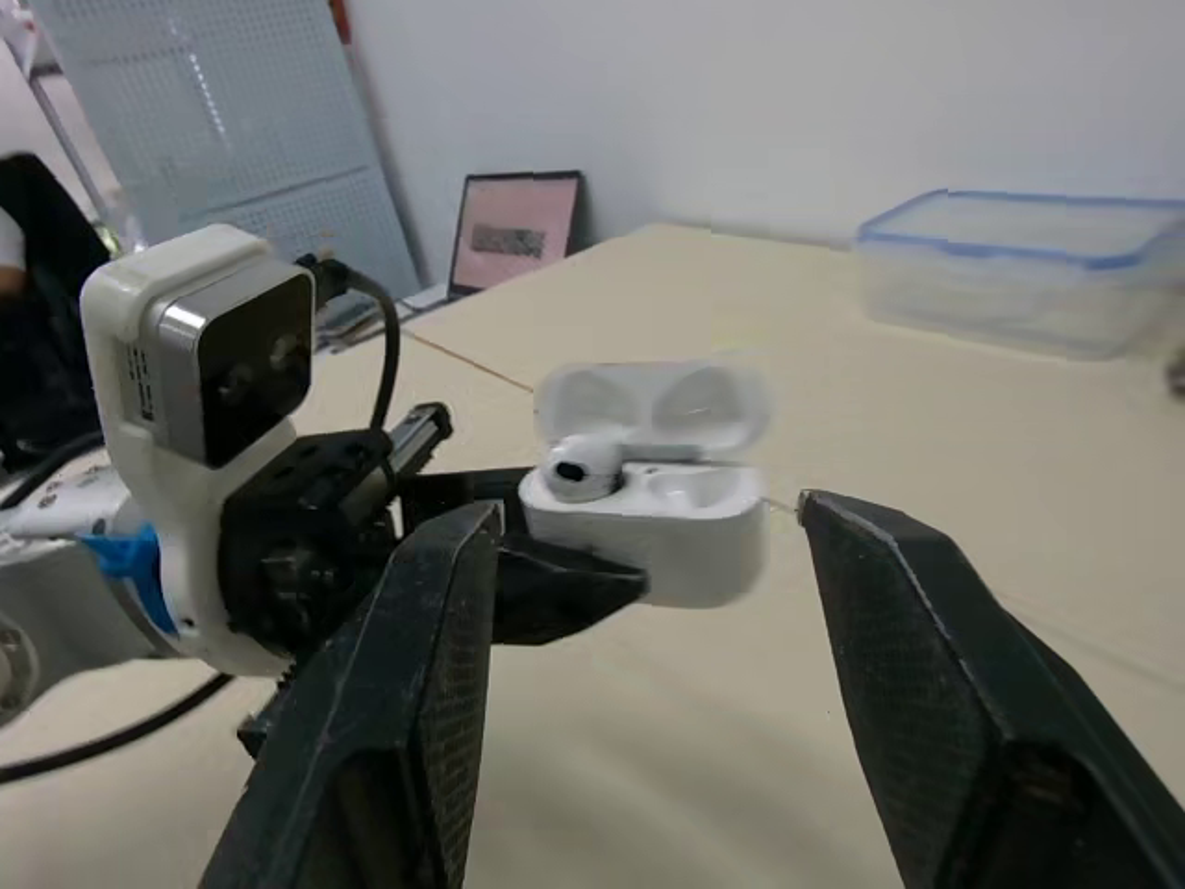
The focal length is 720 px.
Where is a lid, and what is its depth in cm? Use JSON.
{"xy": [673, 408], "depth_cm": 15.3}
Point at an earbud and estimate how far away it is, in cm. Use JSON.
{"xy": [582, 471], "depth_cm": 15.4}
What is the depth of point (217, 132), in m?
1.122
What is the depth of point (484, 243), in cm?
109.9
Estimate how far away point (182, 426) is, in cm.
16.3
